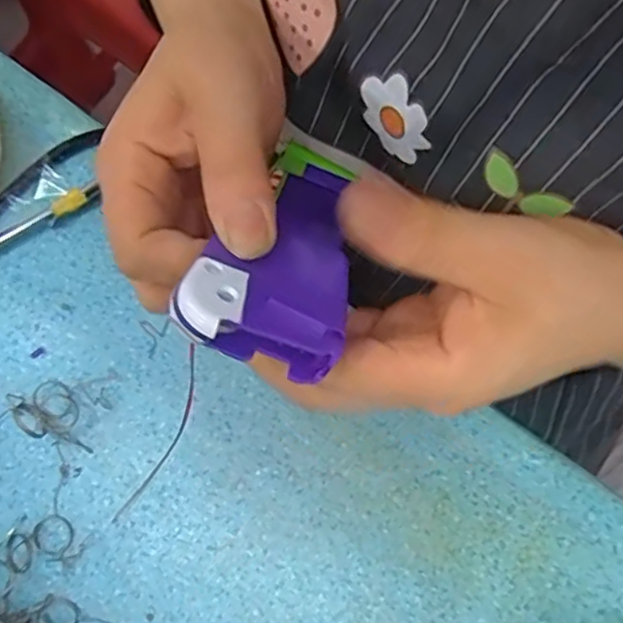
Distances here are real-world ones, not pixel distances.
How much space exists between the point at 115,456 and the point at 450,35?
215 mm

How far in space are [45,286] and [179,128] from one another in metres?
0.125

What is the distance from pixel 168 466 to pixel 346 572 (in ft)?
0.320

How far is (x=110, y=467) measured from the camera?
28.2 cm

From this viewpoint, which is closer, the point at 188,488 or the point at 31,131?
the point at 188,488

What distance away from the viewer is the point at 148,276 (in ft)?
0.719

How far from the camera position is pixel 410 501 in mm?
292

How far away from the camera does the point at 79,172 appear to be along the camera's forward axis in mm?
324

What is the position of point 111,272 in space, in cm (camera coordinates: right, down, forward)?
(-10.1, -1.8, 31.1)

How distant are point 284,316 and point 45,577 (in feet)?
0.587

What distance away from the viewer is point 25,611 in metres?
0.255

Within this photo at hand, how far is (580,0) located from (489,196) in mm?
70

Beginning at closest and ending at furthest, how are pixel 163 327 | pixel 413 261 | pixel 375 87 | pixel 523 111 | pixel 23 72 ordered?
pixel 413 261
pixel 523 111
pixel 375 87
pixel 163 327
pixel 23 72

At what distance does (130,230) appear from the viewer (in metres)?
0.212

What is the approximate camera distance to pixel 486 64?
21.1cm

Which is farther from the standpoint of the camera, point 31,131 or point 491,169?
point 31,131

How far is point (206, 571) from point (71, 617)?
0.065 metres

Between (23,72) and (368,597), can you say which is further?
(23,72)

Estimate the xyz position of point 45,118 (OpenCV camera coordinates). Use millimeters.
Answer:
(-140, -99, 334)

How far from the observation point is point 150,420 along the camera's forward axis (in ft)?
0.955

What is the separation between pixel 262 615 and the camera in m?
0.268

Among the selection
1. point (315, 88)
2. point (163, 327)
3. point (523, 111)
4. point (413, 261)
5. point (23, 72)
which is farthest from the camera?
point (23, 72)

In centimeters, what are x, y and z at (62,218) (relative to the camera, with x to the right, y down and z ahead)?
(-12.5, -4.5, 31.2)
